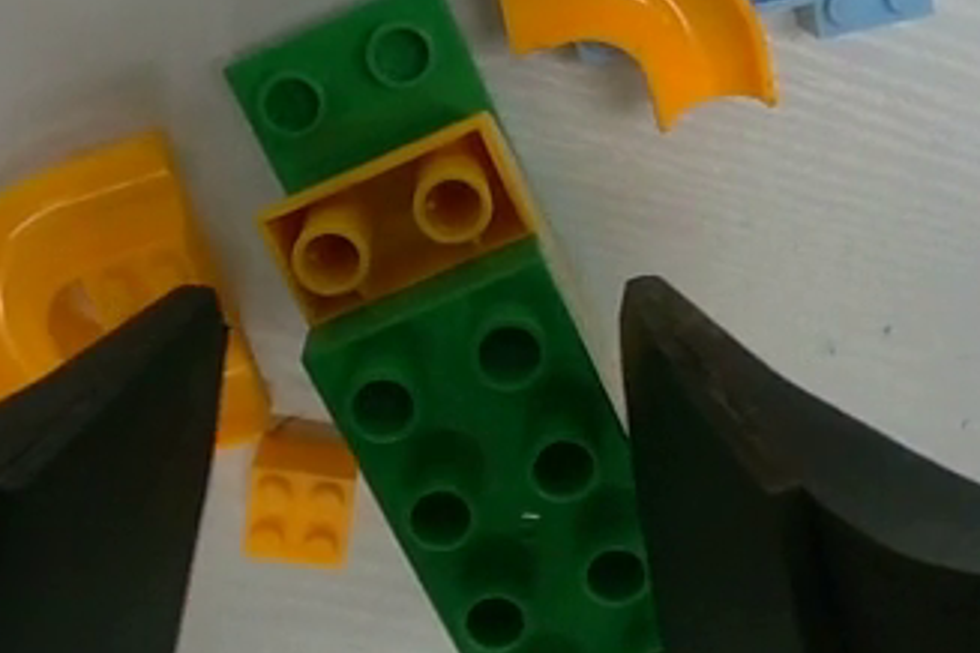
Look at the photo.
the small yellow lego at (298, 519) grip opening - 1.6 cm
the green brick at (460, 384)–the small yellow lego at (298, 519) distance - 5.5 cm
the green brick at (460, 384) depth from viewpoint - 14.0 cm
the small yellow lego at (298, 519) depth estimate - 17.9 cm
